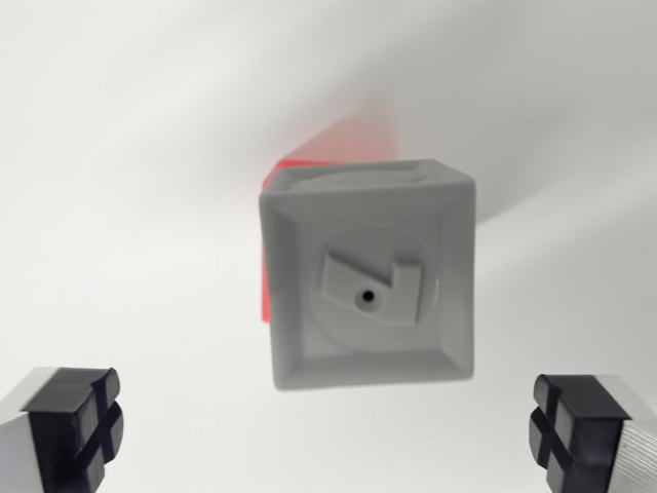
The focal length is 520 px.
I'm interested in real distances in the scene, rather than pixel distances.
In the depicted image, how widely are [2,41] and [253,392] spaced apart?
7.52 inches

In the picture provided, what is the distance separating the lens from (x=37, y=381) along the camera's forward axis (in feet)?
0.324

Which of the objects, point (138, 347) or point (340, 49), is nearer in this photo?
point (340, 49)

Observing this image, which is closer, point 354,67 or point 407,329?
point 407,329

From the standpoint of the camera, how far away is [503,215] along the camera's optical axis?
0.235m

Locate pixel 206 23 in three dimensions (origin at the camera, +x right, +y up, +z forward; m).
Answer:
(-0.052, 0.092, 0.213)

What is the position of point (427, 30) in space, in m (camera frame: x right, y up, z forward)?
(0.038, 0.089, 0.214)

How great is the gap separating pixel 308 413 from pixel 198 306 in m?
0.078

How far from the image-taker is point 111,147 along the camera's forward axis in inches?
8.97

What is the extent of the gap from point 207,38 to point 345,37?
0.056 metres

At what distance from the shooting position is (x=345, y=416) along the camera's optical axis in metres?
0.266

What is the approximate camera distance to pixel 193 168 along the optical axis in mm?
230

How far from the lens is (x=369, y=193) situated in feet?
0.412

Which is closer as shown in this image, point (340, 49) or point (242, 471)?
point (340, 49)

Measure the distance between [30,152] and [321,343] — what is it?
173 mm

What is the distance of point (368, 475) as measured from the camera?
0.906 ft

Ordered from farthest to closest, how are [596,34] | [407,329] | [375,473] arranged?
[375,473] → [596,34] → [407,329]

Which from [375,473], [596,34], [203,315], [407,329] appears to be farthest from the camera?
[375,473]

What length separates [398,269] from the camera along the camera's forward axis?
0.129 metres

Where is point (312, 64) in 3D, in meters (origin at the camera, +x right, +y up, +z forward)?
(-0.009, 0.077, 0.217)

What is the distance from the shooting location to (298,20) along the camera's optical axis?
0.698 ft

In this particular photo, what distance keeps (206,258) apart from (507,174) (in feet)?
0.464

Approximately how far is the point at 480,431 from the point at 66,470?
0.726 ft
